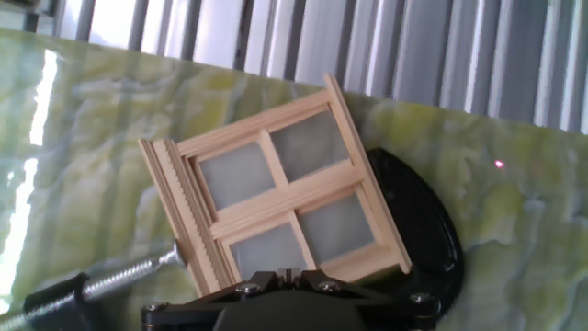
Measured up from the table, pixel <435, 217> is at 2.1 centimeters.
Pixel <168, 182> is 2.1 centimeters above the table.
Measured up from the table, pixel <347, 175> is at 2.3 centimeters.
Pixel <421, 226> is 2.0 centimeters above the table.
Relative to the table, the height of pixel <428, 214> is 2.1 centimeters.
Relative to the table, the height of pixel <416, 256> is 1.6 centimeters.
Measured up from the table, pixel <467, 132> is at 0.0 centimeters.
